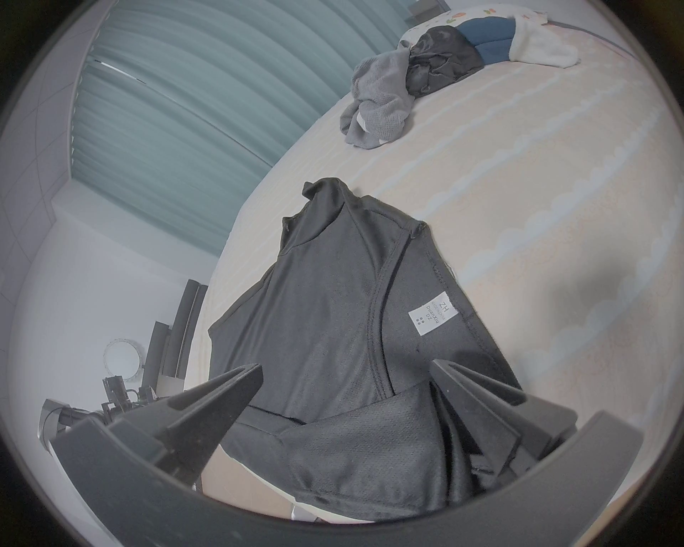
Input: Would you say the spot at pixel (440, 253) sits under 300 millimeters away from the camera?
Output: yes
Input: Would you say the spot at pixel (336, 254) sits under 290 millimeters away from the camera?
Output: yes
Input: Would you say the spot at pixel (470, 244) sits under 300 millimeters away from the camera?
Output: yes
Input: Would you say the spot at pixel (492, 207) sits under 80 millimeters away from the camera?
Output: no
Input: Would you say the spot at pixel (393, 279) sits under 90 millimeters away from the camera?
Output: no
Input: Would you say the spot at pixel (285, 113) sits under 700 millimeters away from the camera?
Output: no
